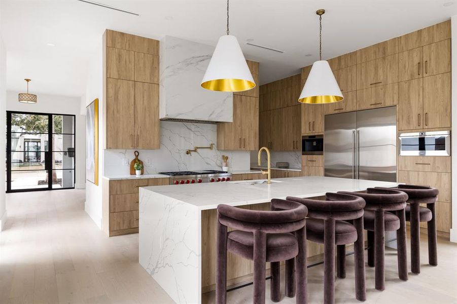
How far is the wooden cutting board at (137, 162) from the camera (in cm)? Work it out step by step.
Edge pixels: (135, 150), (135, 174)
Physical size ≈ 37.1 cm
Size in pixels = 174 - 150 = 24 px
Focal length ≈ 290 px
Distance = focal length · physical size / size in pixels = 290 · 37.1 / 24 = 448.3 cm
